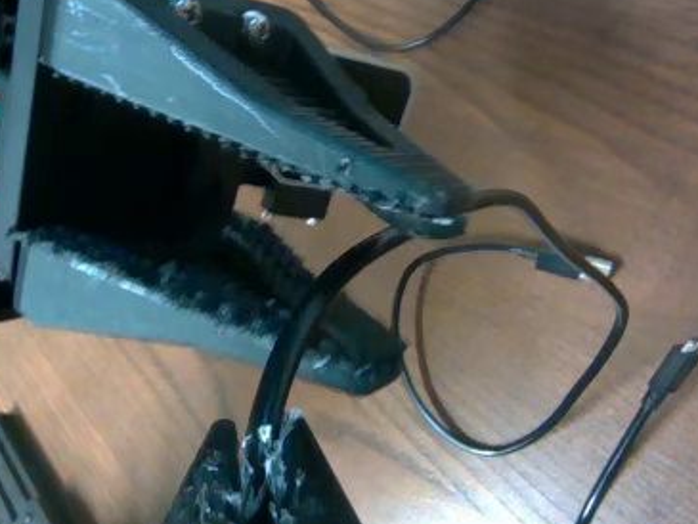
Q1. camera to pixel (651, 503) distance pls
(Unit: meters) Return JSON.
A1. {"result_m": 0.294}

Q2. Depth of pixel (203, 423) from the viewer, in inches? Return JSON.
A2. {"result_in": 16.2}

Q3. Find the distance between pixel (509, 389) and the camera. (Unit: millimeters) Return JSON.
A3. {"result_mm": 333}

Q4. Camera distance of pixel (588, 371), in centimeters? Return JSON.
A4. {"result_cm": 31.9}

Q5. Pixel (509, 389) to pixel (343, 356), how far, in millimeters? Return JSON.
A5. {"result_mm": 240}

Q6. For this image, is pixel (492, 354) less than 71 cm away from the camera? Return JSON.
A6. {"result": true}

